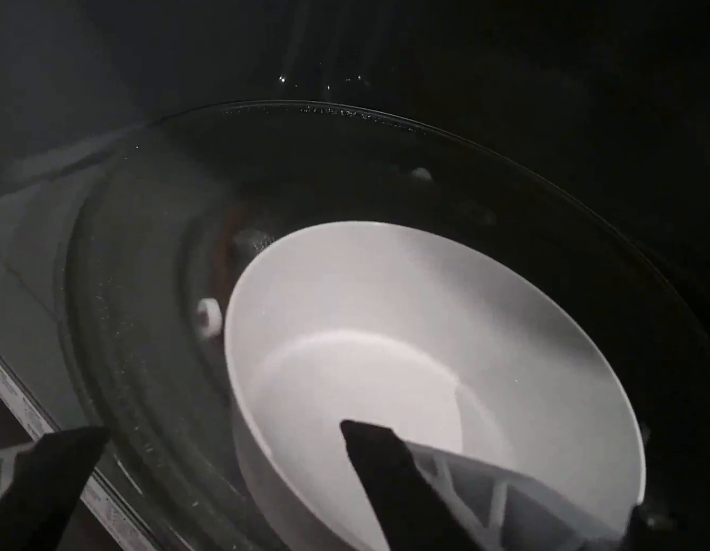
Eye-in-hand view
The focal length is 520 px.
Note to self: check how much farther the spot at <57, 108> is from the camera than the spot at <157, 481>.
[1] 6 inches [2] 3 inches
2
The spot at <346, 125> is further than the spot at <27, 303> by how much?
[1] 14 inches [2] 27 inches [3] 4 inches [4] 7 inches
4
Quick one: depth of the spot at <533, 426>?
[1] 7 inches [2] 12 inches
1
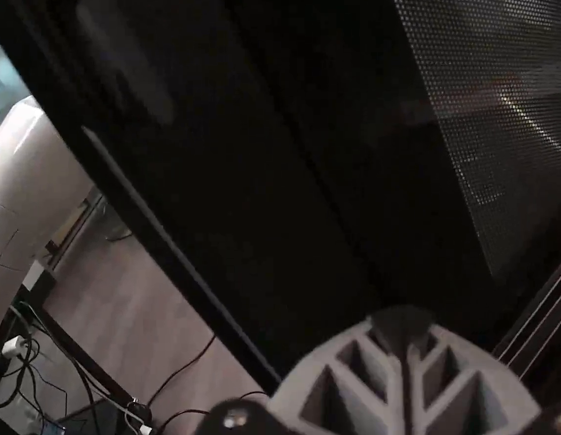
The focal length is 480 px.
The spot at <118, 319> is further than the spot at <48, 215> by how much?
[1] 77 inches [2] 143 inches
1
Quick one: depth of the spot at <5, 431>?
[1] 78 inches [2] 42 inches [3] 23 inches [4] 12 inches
2
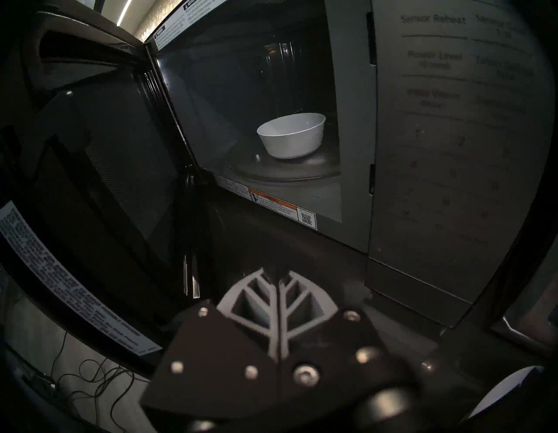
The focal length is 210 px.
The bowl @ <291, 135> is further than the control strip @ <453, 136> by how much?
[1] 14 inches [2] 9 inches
2
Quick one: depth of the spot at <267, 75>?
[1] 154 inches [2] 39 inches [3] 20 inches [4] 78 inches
3
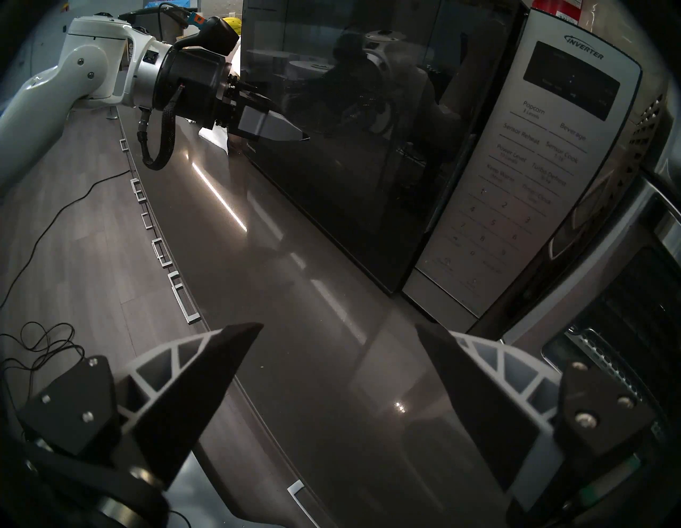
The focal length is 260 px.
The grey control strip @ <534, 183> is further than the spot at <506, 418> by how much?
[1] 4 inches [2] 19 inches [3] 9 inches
1
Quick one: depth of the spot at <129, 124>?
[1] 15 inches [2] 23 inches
2
